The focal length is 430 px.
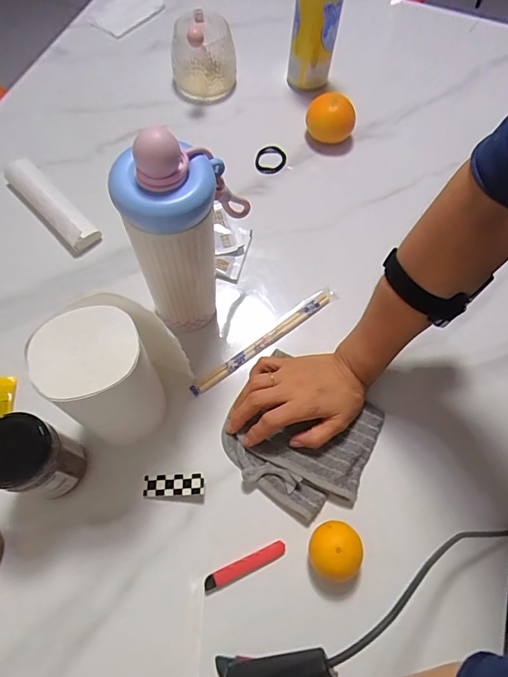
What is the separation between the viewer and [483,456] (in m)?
0.46

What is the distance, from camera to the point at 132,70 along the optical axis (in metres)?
0.73

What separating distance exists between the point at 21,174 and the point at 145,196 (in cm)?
33.8

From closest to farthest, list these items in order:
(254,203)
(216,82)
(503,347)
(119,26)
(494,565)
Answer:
(494,565) → (503,347) → (254,203) → (216,82) → (119,26)

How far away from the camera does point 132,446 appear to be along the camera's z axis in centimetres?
44.5

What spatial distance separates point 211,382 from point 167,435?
72 mm

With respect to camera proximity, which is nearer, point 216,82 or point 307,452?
point 307,452

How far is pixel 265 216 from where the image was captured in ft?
1.92

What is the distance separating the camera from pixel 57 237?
550 millimetres

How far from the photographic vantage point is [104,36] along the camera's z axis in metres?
0.73

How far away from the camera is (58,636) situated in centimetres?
37.7

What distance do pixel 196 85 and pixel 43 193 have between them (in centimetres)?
28.9

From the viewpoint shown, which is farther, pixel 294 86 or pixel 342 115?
pixel 294 86

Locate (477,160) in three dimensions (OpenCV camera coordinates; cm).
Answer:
(15.1, -12.0, 29.3)

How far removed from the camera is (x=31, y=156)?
708 millimetres

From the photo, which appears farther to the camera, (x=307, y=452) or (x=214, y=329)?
(x=214, y=329)

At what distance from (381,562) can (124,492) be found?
0.853 ft

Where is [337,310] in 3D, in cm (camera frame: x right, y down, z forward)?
(11.1, -3.6, 57.8)

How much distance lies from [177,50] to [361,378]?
0.54 metres

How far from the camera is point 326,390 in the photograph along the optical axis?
0.44 m

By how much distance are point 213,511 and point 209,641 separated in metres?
0.11

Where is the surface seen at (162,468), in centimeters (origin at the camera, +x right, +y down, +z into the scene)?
(-9.3, 13.3, 44.3)

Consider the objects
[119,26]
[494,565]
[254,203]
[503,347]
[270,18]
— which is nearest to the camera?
[494,565]
